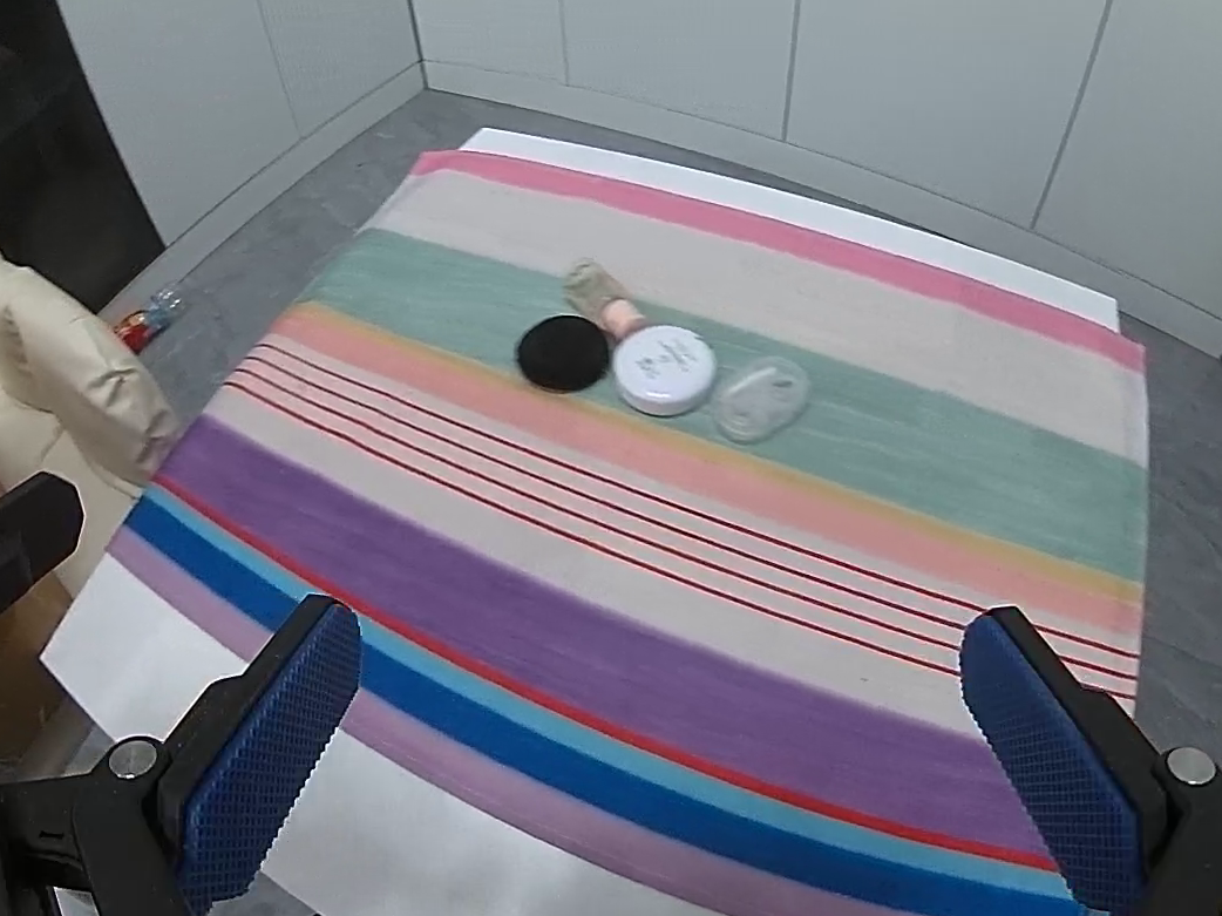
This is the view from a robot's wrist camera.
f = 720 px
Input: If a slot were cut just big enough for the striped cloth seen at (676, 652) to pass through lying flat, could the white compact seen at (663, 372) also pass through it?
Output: yes
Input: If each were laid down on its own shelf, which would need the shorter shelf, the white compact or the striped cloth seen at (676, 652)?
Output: the white compact
